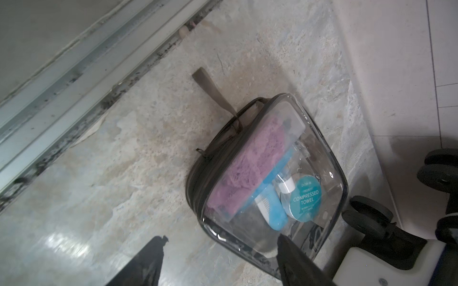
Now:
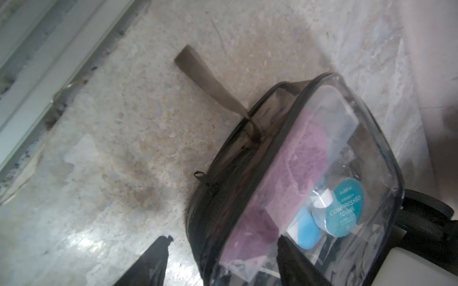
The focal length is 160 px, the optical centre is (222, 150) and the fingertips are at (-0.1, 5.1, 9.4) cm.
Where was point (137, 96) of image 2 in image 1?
[166, 92]
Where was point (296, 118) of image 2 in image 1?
[262, 117]
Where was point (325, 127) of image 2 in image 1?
[283, 127]
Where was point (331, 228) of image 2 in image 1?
[294, 212]
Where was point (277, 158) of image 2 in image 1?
[250, 140]
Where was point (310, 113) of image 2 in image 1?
[273, 117]
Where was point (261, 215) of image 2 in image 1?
[238, 176]
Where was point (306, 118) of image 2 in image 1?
[271, 119]
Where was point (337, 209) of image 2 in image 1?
[299, 197]
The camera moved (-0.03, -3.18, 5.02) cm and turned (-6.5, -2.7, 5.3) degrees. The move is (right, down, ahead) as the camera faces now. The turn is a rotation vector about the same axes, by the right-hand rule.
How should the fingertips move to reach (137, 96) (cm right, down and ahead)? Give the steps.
In image 1: (166, 92)
Lens distortion: small
Corrected for the turn = (166, 92) rotated by (6.5, 2.7, -5.3) degrees = (166, 77)
Parallax in x = 166 - 137 = 29 px
Pixels from centre = 166 - 222 = -56 px
Depth = (focal length × move right - pixels from centre × move ahead) / parallax = (160 × (-0.03) - (-56) × 5.02) / 29 = (-4.8 - (-281.12)) / 29 = 276.32 / 29 = 9.5 cm
Right of the camera ≈ -5.1 cm
Down from the camera ≈ -3.0 cm
From the fingertips = (right, down, depth) - fingertips = (-5.1, -3.0, 9.5) - (-0.1, 5.1, 9.4) = (-5.0, -8.1, 0.1) cm
Between the fingers? no
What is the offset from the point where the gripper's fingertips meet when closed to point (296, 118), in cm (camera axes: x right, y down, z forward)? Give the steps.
In image 1: (262, 117)
Lens distortion: small
Corrected for the turn = (262, 117) rotated by (6.5, 2.7, -5.3) degrees = (267, 93)
Parallax in x = 267 - 296 = -29 px
Pixels from centre = 267 - 222 = 45 px
Depth = (focal length × move right - pixels from centre × move ahead) / parallax = (160 × (-0.03) - 45 × 5.02) / (-29) = (-4.8 - 225.9) / (-29) = -230.7 / (-29) = 8.0 cm
Right of the camera = (x - centre x) × depth / focal length = (296 - 222) × 8.0 / 160 = 3.7 cm
Down from the camera = (y - centre y) × depth / focal length = (118 - 150) × 8.0 / 160 = -1.6 cm
From the fingertips = (right, down, depth) - fingertips = (3.7, -1.6, 8.0) - (-0.1, 5.1, 9.4) = (3.8, -6.7, -1.4) cm
Between the fingers? no
